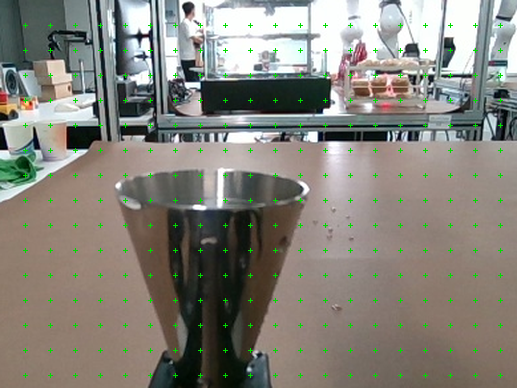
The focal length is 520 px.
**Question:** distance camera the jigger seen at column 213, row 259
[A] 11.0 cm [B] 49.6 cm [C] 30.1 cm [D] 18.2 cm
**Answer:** [A] 11.0 cm

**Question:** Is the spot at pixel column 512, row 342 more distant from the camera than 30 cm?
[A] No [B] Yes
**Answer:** [B] Yes

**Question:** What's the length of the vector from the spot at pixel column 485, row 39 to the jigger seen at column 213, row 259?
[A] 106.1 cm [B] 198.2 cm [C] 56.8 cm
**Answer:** [B] 198.2 cm

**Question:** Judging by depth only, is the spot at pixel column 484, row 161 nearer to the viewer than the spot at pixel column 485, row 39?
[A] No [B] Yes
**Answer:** [B] Yes

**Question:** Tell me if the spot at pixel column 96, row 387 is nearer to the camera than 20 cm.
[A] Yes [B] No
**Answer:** [B] No

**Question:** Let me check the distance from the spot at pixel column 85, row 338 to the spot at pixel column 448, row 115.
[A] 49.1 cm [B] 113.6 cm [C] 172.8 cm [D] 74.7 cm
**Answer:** [C] 172.8 cm

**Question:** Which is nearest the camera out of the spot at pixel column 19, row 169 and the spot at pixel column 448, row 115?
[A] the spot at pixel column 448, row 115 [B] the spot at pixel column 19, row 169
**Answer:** [B] the spot at pixel column 19, row 169

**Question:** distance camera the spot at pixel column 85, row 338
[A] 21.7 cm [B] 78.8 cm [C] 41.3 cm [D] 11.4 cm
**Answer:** [C] 41.3 cm

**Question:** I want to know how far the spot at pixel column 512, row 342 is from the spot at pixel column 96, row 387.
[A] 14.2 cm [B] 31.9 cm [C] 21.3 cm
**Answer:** [B] 31.9 cm

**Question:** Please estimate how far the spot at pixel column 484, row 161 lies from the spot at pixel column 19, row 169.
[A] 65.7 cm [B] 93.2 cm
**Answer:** [B] 93.2 cm

